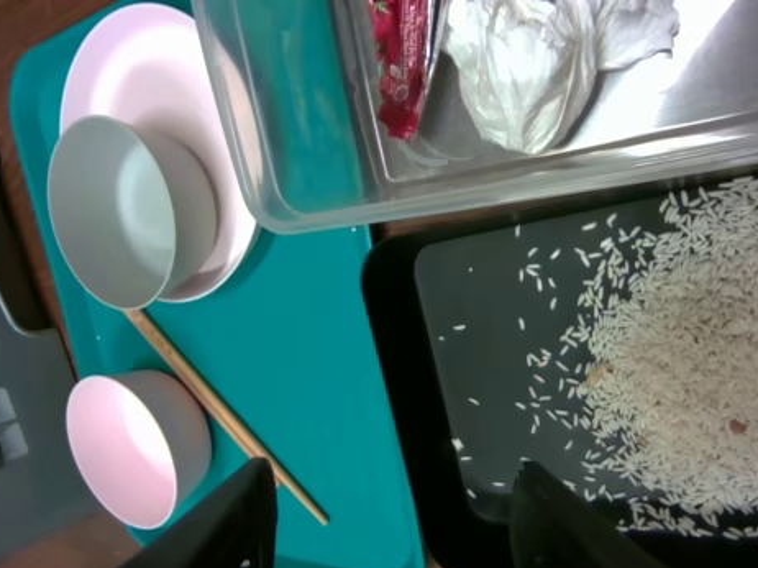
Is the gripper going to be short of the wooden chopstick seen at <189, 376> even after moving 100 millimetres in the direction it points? yes
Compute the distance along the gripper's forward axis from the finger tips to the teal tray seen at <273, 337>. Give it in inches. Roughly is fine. About 9 inches.
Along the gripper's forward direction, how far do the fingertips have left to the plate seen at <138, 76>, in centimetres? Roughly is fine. The plate seen at <138, 76>: 31 centimetres.
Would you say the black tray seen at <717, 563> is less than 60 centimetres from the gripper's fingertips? yes
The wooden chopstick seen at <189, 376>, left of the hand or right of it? Left, as far as I can tell.
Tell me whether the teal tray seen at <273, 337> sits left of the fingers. yes
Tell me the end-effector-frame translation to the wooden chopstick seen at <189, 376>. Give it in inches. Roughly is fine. You'd move 6 inches left, 6 inches down and 10 inches forward.
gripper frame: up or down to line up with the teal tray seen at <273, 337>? In the gripper frame, pointing straight at the teal tray seen at <273, 337> requires the gripper to move down.
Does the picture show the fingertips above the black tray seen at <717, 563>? Yes.
